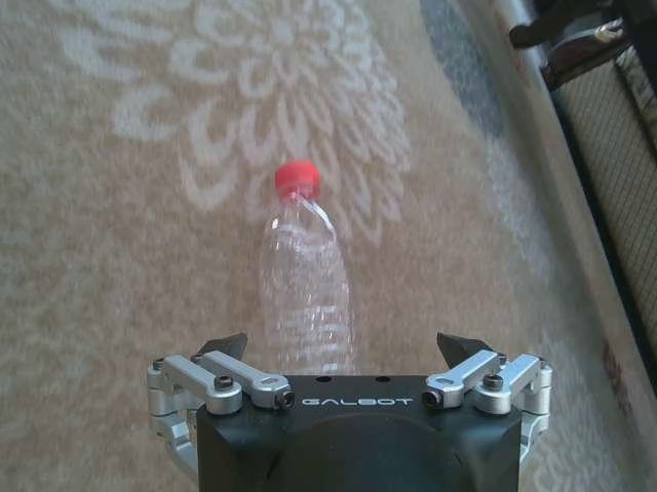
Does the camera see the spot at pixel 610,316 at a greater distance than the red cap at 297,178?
yes

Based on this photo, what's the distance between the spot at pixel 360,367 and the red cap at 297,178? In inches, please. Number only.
6.3

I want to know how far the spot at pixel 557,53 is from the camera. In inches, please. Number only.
70.5

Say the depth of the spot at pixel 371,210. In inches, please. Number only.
16.2

